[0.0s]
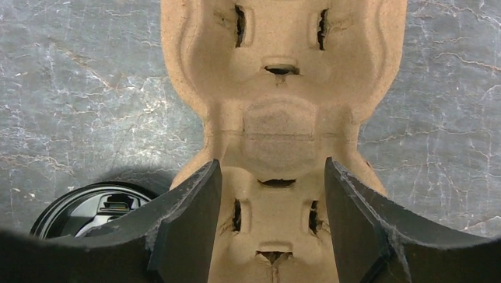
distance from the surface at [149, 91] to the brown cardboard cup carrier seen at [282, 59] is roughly 99 mm
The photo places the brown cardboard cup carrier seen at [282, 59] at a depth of 182 mm.
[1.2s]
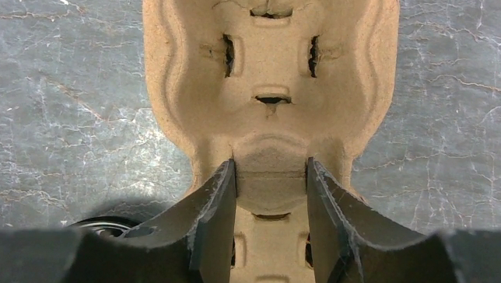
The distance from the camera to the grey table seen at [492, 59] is 214 mm.
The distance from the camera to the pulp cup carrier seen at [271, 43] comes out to 182 mm.
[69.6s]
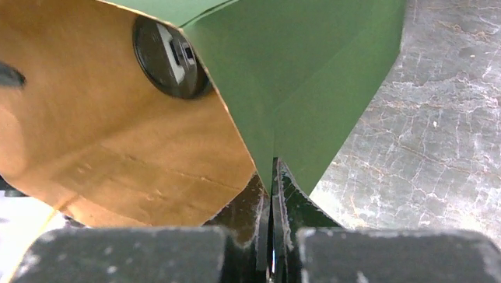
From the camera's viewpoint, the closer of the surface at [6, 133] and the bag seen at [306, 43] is the bag seen at [306, 43].
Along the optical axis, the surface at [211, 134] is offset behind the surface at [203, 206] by 44 mm.
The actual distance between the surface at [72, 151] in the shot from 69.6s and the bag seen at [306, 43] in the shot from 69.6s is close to 199 mm.
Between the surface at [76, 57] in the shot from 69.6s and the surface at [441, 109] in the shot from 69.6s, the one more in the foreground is the surface at [76, 57] in the shot from 69.6s.
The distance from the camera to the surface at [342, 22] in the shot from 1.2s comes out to 154 mm.
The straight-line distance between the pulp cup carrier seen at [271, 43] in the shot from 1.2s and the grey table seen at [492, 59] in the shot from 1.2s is 157 mm.
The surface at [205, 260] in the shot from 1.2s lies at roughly 73 mm from the camera.
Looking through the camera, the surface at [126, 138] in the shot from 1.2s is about 230 mm away.
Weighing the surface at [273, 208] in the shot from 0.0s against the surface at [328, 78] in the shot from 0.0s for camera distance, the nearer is the surface at [328, 78] in the shot from 0.0s.
